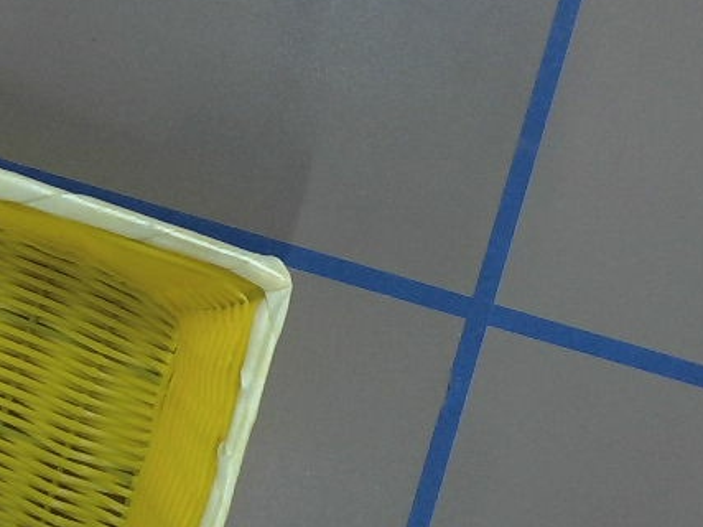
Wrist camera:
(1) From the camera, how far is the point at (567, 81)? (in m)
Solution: 0.353
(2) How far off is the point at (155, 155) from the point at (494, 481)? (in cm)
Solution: 21.1
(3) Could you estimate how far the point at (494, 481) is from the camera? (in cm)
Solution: 35.0
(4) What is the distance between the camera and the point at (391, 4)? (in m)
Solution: 0.343
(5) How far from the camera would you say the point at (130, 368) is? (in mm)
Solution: 317
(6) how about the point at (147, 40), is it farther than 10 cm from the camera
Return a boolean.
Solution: true
